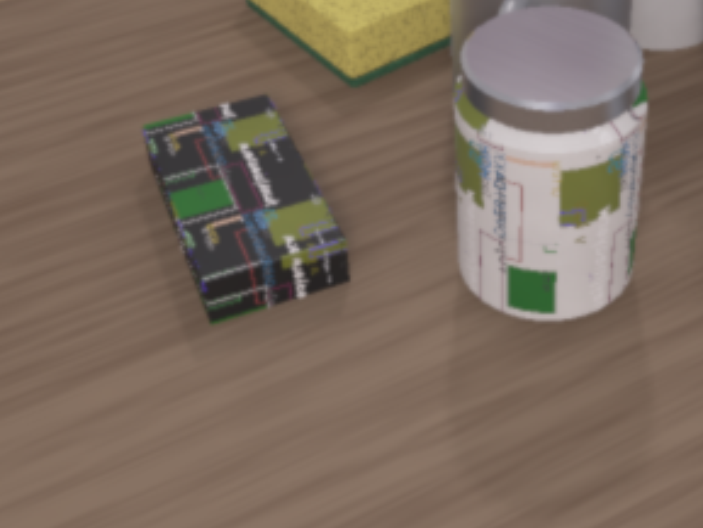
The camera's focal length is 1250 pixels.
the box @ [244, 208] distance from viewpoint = 56.4 centimetres.
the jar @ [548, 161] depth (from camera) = 46.9 centimetres.
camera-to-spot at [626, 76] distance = 46.4 centimetres.
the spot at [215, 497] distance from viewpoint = 48.6 centimetres.
